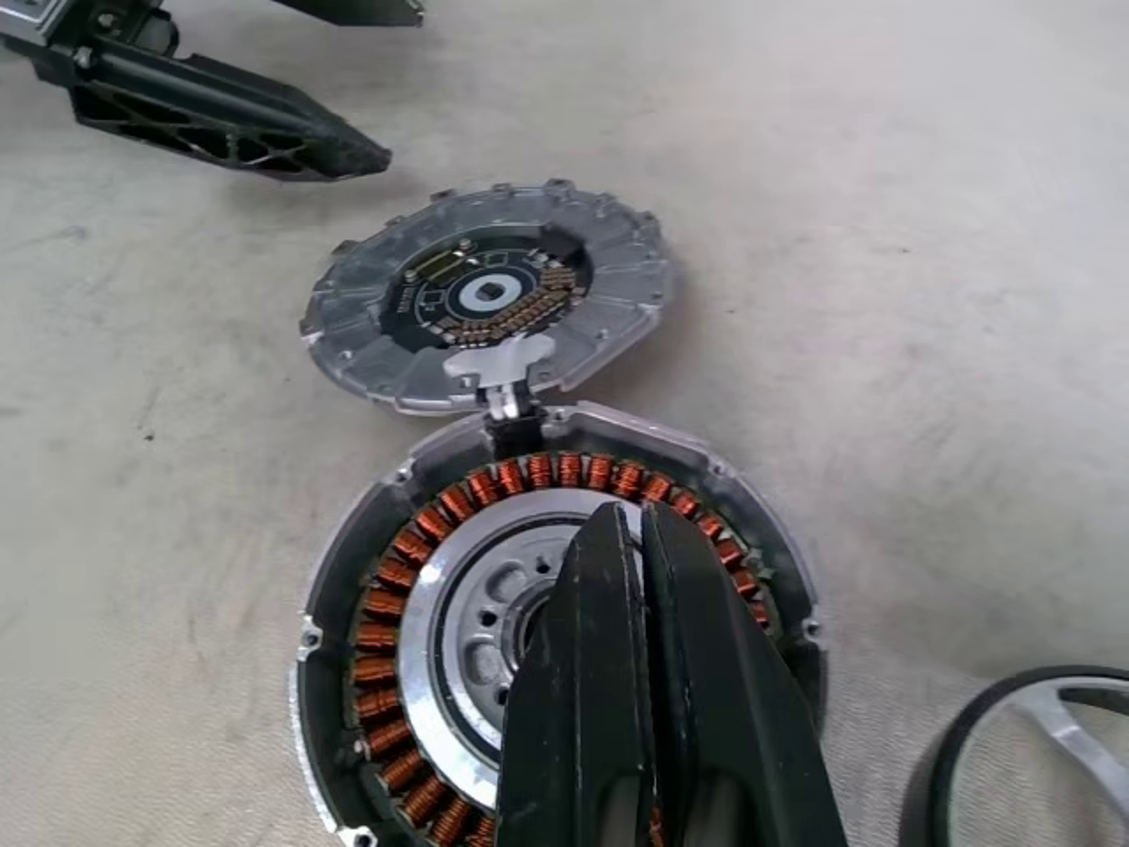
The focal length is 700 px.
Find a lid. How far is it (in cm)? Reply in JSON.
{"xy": [500, 295], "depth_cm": 16.5}
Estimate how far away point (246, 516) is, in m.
0.16
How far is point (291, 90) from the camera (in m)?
0.19
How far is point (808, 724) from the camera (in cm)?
6.5
